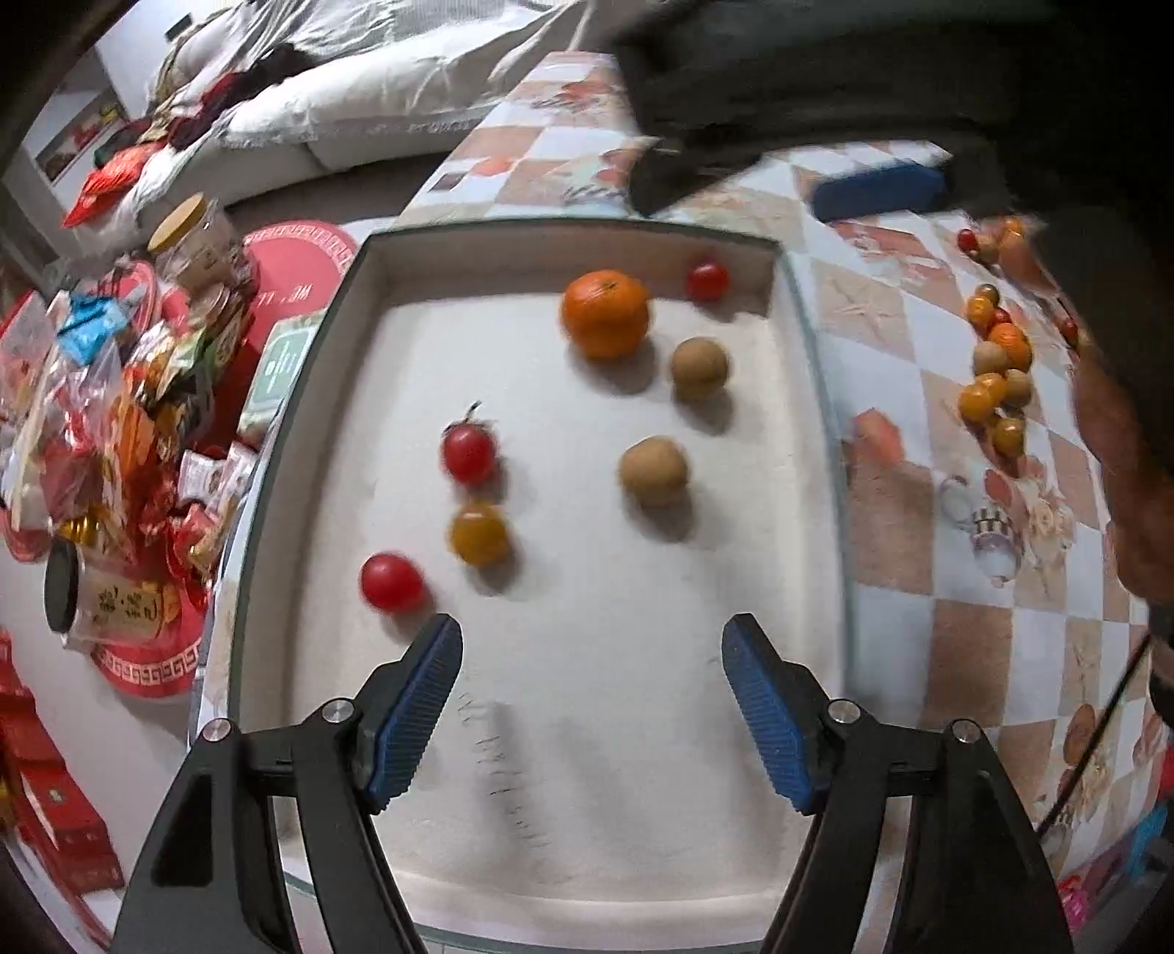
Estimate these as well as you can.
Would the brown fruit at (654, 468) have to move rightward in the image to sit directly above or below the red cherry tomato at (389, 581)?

no

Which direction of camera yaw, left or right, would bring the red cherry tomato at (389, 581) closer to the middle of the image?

left

